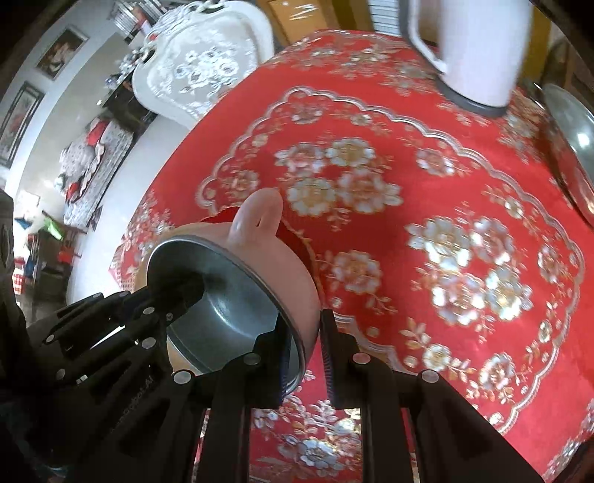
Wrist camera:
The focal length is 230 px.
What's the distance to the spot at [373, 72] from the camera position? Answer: 29.2 centimeters
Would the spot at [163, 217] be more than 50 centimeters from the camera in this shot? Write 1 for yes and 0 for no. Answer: 0
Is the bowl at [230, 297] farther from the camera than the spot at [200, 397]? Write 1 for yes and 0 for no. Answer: 1
